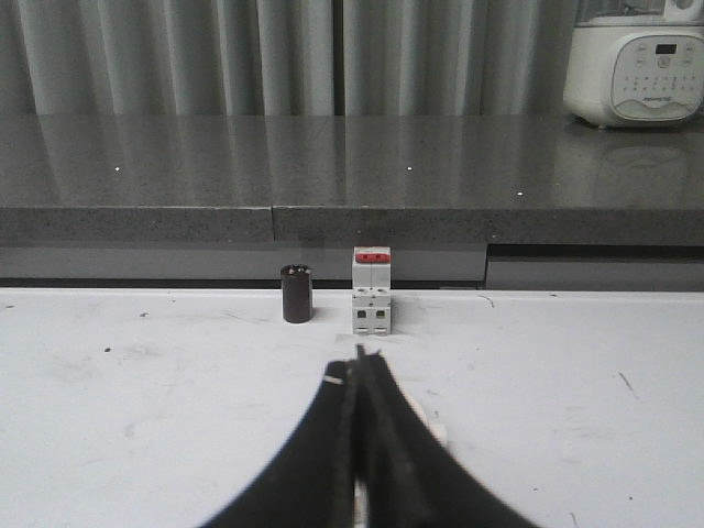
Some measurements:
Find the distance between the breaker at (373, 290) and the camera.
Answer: Approximately 19.6 in.
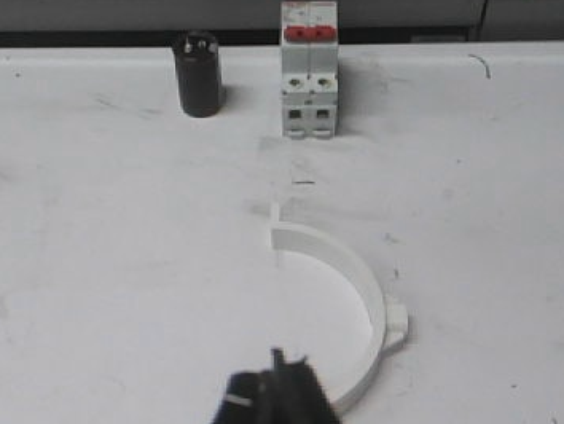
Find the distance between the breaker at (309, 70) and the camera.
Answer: Approximately 19.2 in.
